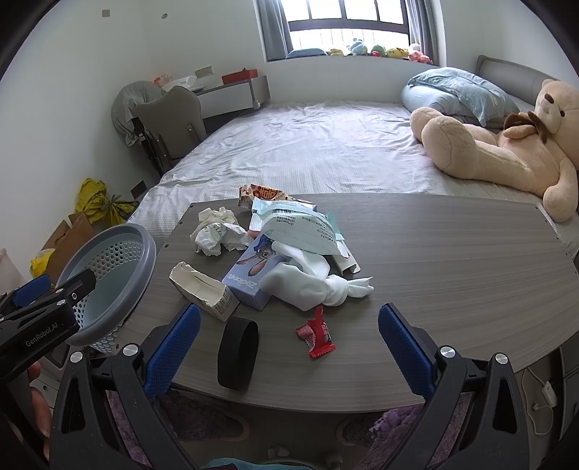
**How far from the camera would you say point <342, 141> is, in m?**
0.758

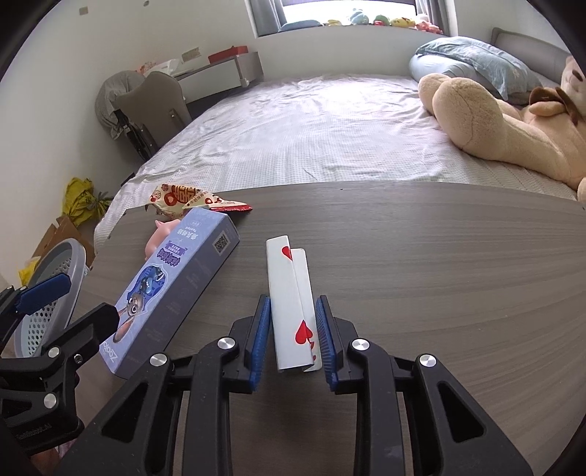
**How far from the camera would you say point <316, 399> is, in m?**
0.102

